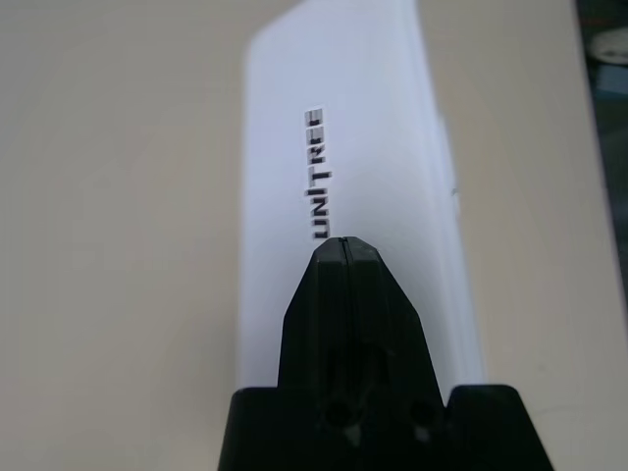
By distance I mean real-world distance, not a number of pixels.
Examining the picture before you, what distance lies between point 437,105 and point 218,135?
113 mm

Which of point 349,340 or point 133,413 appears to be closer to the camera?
point 349,340

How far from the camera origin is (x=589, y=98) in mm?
180

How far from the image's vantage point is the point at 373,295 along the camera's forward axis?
85 mm

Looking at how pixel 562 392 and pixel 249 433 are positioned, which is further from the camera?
pixel 562 392

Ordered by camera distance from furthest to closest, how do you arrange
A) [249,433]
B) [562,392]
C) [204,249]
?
[204,249]
[562,392]
[249,433]

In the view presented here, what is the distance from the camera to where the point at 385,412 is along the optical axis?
6.1 centimetres

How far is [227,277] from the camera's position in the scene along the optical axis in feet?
0.574

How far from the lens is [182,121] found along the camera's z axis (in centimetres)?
21.7

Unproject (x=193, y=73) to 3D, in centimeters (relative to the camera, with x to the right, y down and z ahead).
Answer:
(-7.1, -9.8, 23.0)

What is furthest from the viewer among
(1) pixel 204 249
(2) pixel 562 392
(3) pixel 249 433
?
(1) pixel 204 249

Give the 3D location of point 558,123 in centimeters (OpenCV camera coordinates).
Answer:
(11.4, -5.3, 17.8)

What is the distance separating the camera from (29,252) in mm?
210

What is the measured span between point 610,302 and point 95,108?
0.286 meters

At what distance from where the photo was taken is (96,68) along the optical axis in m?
0.251

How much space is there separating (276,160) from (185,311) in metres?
0.079

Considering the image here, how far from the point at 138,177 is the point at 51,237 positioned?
5.8 centimetres

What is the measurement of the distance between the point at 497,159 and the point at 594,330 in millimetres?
81

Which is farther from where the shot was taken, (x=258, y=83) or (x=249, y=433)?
(x=258, y=83)

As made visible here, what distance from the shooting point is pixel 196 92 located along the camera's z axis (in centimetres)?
22.3

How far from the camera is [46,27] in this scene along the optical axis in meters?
0.274

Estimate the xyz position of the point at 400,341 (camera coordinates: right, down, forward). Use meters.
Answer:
(0.017, 0.021, 0.076)

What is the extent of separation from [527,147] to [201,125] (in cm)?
16.4
